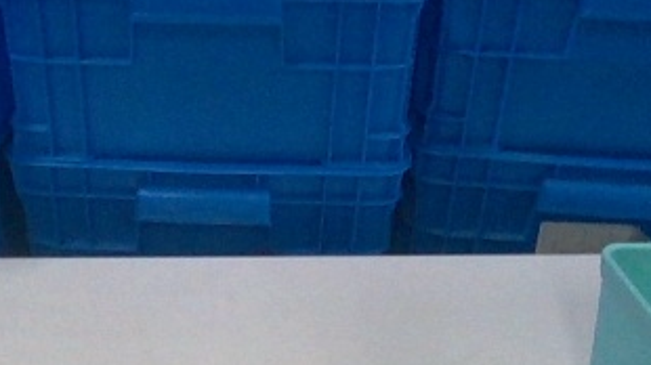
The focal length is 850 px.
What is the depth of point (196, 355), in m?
0.526
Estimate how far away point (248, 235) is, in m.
0.670
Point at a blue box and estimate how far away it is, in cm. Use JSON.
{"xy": [248, 55], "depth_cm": 60.2}
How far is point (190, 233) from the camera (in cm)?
67.1
